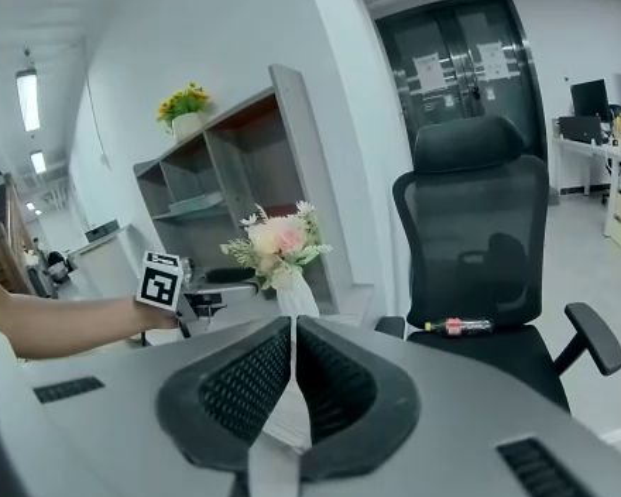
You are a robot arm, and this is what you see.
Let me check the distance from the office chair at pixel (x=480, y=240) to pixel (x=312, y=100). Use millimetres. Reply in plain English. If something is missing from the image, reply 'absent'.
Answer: The straight-line distance between the office chair at pixel (x=480, y=240) and pixel (x=312, y=100) is 595 mm.
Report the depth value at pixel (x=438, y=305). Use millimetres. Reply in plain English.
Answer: The estimated depth of pixel (x=438, y=305) from the camera is 658 mm.
